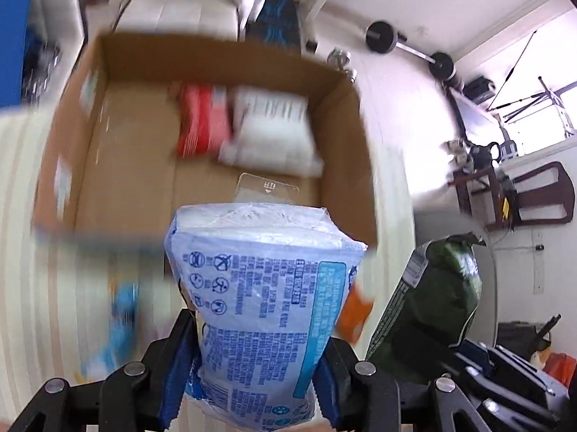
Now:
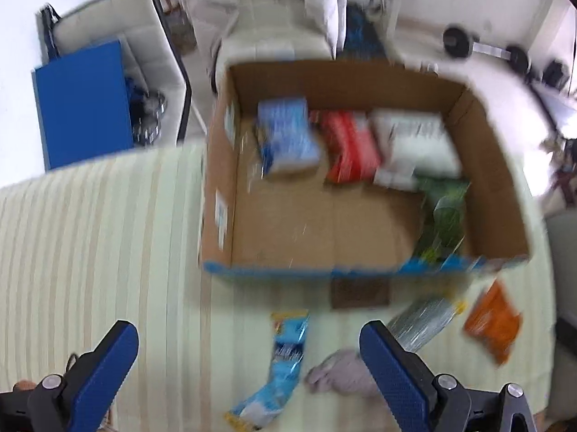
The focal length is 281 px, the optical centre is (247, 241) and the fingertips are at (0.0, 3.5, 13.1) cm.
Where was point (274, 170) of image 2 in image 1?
[125, 139]
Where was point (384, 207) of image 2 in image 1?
[227, 184]
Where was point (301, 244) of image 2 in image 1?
[137, 212]
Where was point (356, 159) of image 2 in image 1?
[205, 133]
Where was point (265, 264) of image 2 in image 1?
[103, 230]
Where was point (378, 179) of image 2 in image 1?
[223, 155]
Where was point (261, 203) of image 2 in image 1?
[107, 171]
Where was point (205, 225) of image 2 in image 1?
[40, 190]
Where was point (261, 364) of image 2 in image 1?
[101, 326]
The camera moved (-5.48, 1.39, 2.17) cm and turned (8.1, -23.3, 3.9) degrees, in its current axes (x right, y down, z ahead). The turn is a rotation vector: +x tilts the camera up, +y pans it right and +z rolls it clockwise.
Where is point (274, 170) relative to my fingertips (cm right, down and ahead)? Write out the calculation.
Match in image 1: (125, 139)
Lens distortion: too large to triangulate
Estimated depth ~ 32.5 cm
Right of the camera ~ 3.3 cm
Down from the camera ~ -8.5 cm
Offset = (right, down, depth) - fingertips = (3.3, -8.5, 32.5) - (0.0, 3.5, 13.1) = (3.3, -12.0, 19.4) cm
Between the fingers? no
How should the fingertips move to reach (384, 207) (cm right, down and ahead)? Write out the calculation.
Match in image 1: (227, 184)
Lens distortion: too large to triangulate
Estimated depth ~ 31.3 cm
Right of the camera ~ 16.7 cm
Down from the camera ~ -4.1 cm
Offset = (right, down, depth) - fingertips = (16.7, -4.1, 31.3) - (0.0, 3.5, 13.1) = (16.7, -7.6, 18.2) cm
Between the fingers? no
